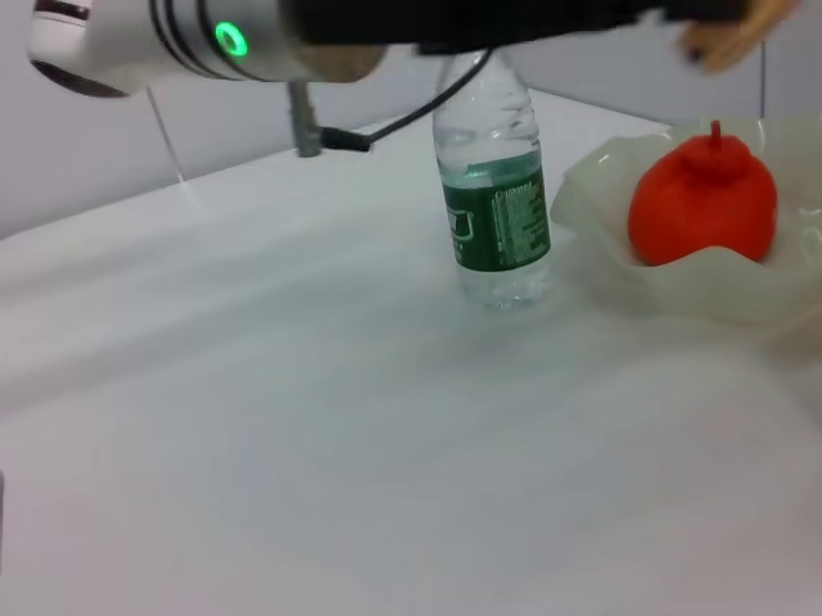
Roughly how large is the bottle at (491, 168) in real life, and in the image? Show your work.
True size ≈ 13.6 cm
Edge pixels: (475, 77), (517, 306)
Size in pixels = √((517 − 475)² + (306 − 77)²) = 233 px
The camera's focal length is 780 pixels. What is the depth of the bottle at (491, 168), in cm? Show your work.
Depth = focal length × true size / size in pixels = 780 × 13.6 / 233 = 45.5 cm
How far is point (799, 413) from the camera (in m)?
0.346
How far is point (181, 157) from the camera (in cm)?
81.7
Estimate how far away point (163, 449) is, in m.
0.410
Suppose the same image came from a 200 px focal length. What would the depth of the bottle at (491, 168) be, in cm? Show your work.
Depth = focal length × true size / size in pixels = 200 × 13.6 / 233 = 11.7 cm
